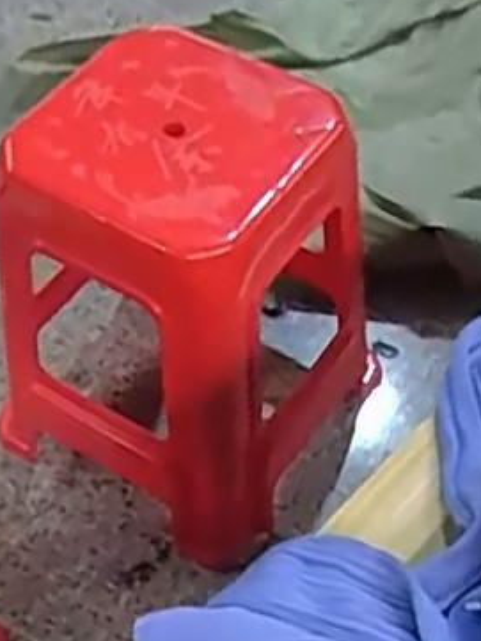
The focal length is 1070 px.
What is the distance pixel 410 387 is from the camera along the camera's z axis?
159.6cm

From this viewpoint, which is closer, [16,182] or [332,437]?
[16,182]

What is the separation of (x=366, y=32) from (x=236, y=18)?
241mm

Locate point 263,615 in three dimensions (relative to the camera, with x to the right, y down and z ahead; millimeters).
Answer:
(12, 158, 560)

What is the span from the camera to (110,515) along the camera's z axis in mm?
1438

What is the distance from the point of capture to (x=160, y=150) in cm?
115.3

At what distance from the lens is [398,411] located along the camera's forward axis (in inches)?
62.97

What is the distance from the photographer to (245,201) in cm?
110.0

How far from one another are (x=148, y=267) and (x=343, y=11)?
1.140m

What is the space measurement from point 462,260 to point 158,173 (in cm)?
63.2

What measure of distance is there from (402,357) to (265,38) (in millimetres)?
732

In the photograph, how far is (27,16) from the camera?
2107 millimetres

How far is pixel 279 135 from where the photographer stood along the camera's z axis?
116.4cm

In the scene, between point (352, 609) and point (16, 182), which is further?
point (16, 182)

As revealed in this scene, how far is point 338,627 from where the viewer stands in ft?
1.810

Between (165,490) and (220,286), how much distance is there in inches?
11.93

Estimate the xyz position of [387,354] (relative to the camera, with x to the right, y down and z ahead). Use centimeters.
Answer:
(22.2, 5.1, 160.6)

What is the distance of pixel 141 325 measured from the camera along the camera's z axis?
1608mm

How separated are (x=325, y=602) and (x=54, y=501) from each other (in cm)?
94.2

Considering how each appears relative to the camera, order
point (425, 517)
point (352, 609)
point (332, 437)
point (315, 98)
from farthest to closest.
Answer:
point (332, 437) > point (315, 98) > point (425, 517) > point (352, 609)

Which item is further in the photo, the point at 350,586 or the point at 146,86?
the point at 146,86

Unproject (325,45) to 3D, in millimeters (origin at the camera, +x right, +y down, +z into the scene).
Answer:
(165, -524, 2131)

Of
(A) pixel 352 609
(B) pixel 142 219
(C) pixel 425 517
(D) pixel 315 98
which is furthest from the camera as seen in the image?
(D) pixel 315 98
